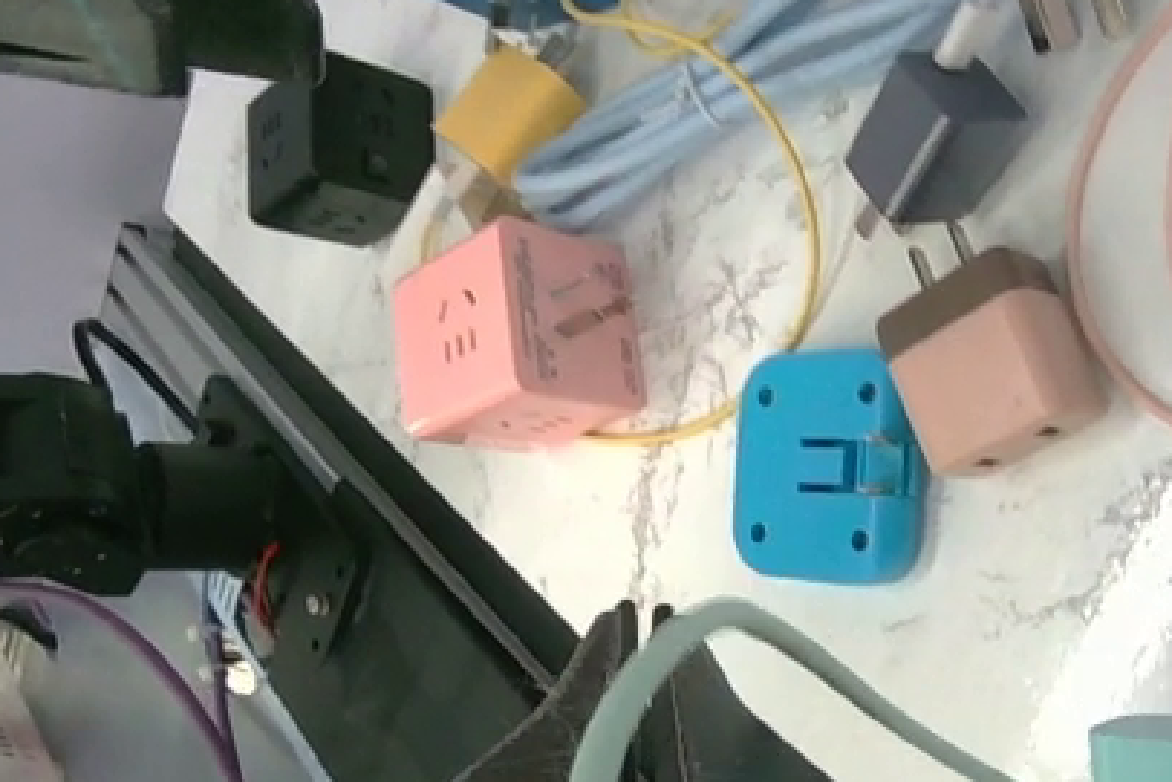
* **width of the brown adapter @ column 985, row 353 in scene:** 4 centimeters
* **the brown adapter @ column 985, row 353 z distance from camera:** 27 centimeters
